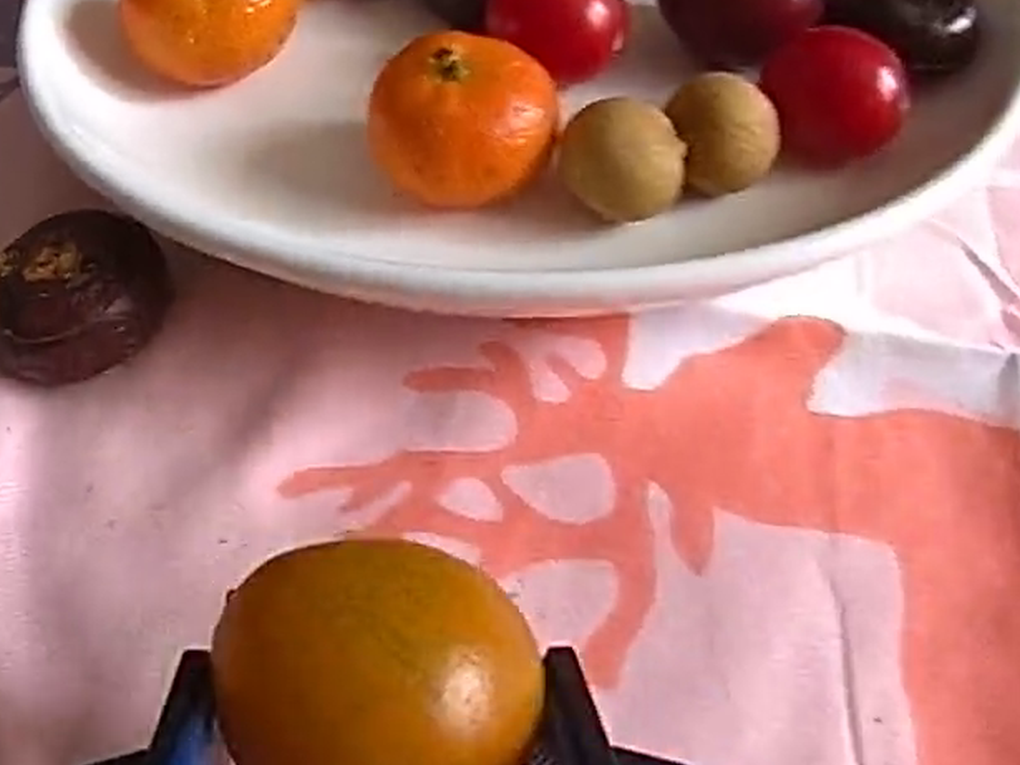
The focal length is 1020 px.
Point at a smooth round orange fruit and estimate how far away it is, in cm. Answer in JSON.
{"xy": [378, 696], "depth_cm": 10.2}
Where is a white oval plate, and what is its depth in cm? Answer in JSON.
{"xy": [979, 136], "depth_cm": 16.8}
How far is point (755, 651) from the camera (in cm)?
15.4
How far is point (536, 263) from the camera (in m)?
0.20
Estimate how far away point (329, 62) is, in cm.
24.5
